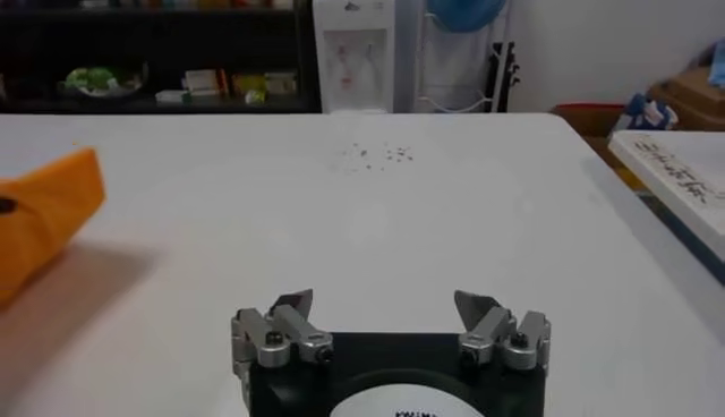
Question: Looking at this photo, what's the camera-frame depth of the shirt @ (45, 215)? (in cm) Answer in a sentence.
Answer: I'd estimate 30.1 centimeters.

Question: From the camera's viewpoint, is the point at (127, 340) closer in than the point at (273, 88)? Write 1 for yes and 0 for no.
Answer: 1

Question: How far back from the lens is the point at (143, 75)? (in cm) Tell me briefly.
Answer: Somewhere near 178.4 centimeters.

